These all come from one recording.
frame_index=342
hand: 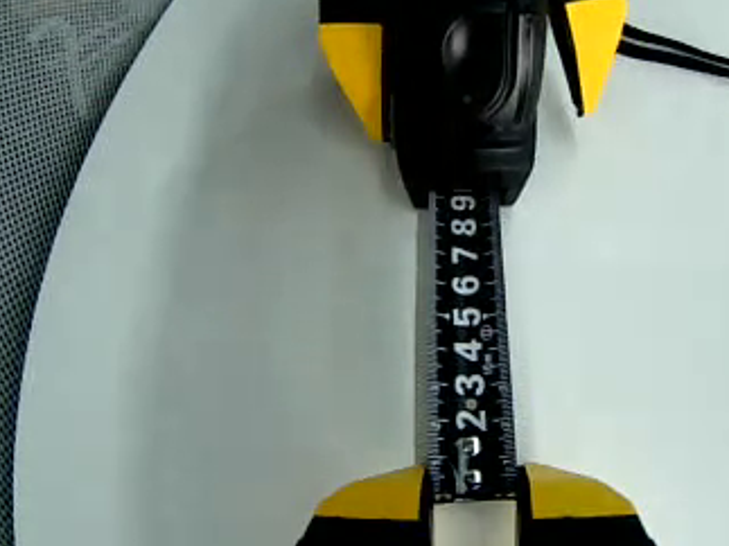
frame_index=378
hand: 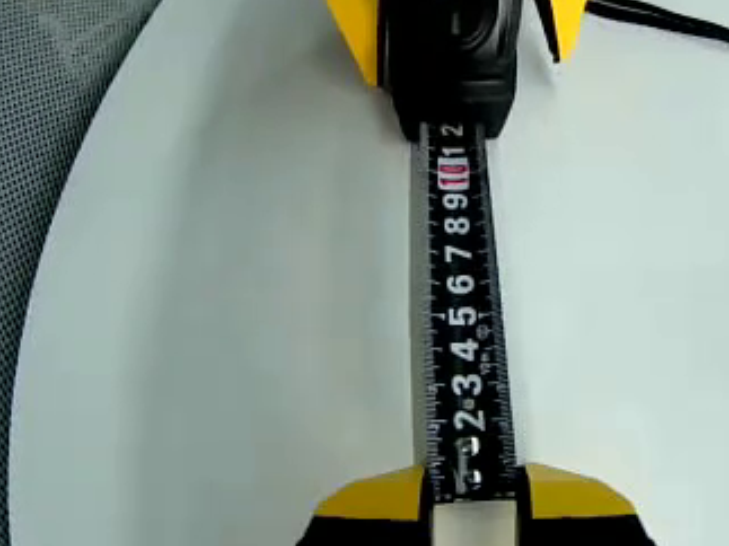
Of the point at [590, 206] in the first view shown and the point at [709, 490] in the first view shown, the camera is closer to the point at [709, 490] in the first view shown.
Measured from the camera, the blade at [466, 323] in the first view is 0.133 meters away.
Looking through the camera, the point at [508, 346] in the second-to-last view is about 0.129 meters away.
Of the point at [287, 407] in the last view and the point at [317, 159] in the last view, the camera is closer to the point at [287, 407] in the last view.
